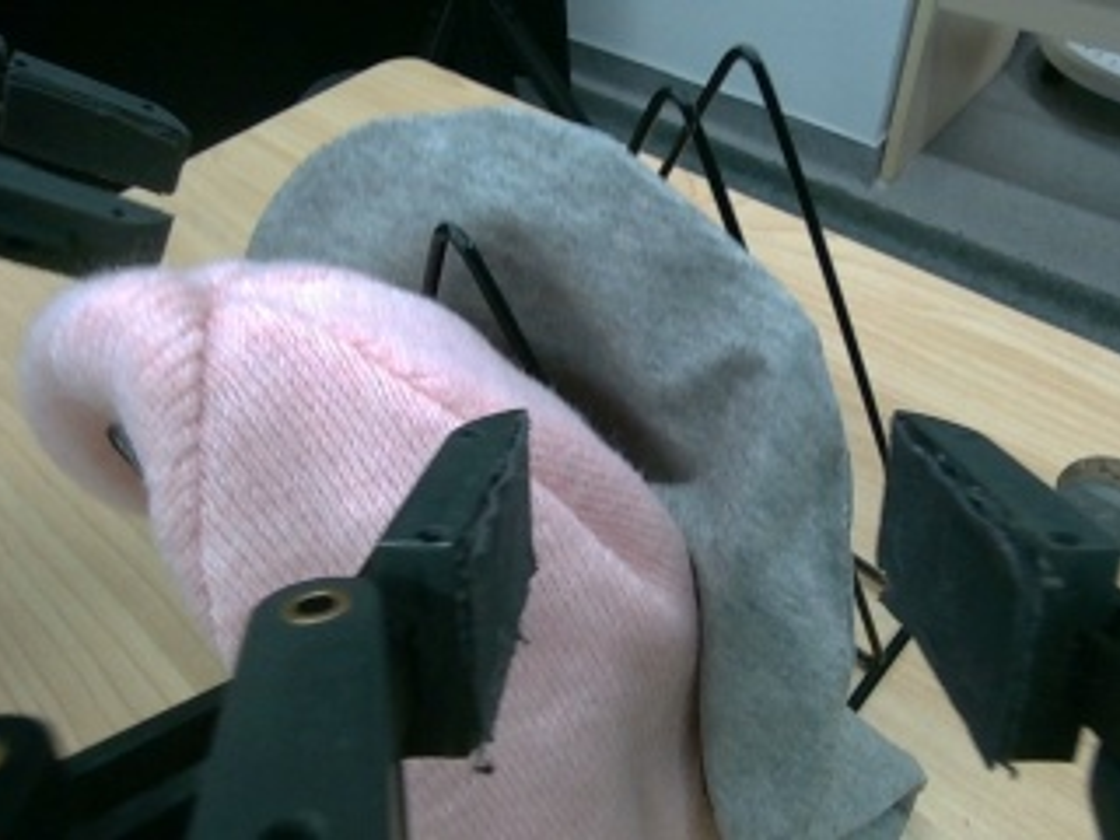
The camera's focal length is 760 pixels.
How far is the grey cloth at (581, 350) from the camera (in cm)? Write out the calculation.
Actual size ≈ 14.6 cm
Endpoints: (394, 120), (848, 676)
Apparent size = √((848 - 394)² + (676 - 120)²) = 718 px
Depth = focal length · actual size / apparent size = 760 · 14.6 / 718 = 15.5 cm
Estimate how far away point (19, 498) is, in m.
0.320
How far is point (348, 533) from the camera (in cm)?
10.9
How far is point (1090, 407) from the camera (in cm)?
33.2
